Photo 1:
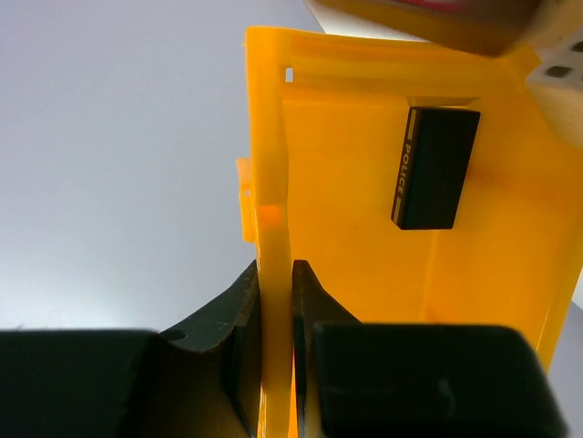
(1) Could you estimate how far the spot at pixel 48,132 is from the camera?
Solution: Approx. 41.5 cm
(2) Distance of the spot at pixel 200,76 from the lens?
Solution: Approx. 45.2 cm
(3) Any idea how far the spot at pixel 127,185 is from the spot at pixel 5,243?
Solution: Approx. 17.3 cm
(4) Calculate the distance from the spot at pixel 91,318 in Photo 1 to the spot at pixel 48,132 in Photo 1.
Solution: Approx. 30.4 cm
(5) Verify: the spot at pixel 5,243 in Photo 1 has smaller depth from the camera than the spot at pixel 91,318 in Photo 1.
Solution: Yes
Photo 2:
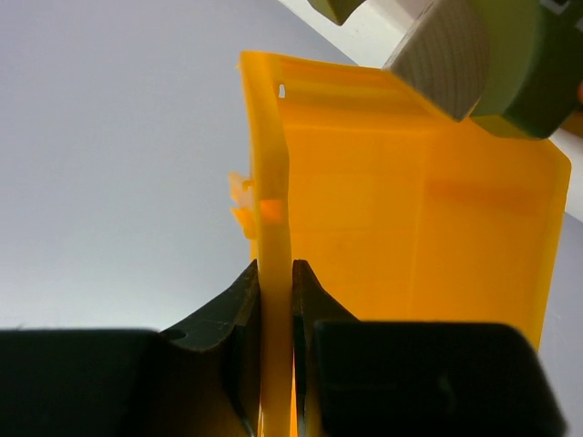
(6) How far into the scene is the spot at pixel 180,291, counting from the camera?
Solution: Approx. 63.4 cm
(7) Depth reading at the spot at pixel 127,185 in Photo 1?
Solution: Approx. 49.3 cm
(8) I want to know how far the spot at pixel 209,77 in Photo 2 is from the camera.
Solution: Approx. 49.1 cm
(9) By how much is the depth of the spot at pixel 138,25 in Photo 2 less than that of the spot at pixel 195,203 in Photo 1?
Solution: 9.0 cm
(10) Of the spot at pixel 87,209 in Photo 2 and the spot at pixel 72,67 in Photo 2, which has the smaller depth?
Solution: The spot at pixel 72,67 in Photo 2
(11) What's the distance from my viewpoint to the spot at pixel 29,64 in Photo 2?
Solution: Approx. 41.1 cm
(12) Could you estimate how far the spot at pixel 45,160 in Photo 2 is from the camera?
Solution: Approx. 46.9 cm
